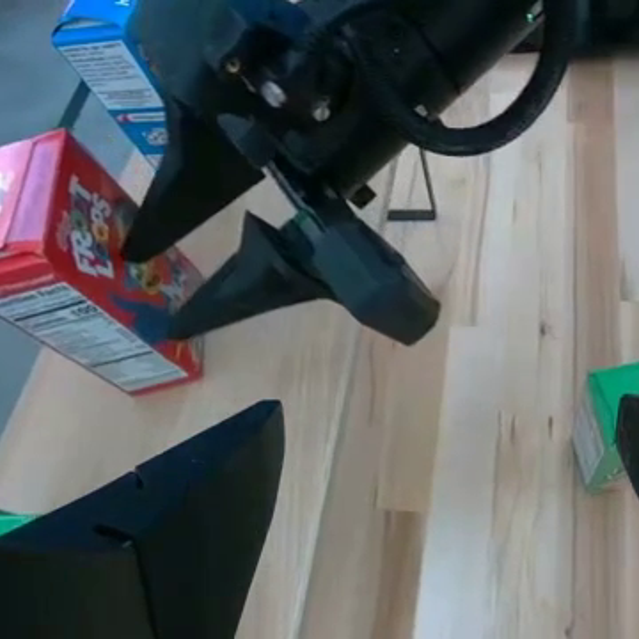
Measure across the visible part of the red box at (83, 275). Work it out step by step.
Physical size ≈ 7.9 cm
Edges: (44, 341), (129, 198)
Size in pixels = √((129 − 44)² + (341 − 198)²) = 166 px
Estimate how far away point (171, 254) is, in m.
0.318
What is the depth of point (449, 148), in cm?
21.0
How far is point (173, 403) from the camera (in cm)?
31.3
